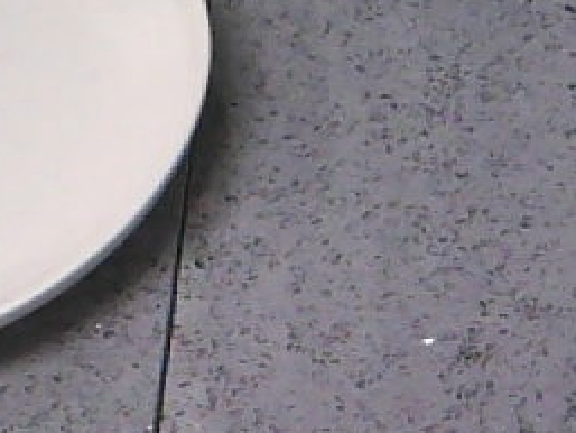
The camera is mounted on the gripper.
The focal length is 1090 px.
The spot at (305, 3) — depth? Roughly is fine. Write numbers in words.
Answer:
three hundred seventy-six millimetres
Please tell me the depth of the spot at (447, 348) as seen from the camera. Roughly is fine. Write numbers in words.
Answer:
two hundred ninety-two millimetres
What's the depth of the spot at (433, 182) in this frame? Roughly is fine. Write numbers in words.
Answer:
three hundred twenty-five millimetres
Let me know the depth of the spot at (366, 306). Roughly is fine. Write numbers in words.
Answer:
three hundred three millimetres
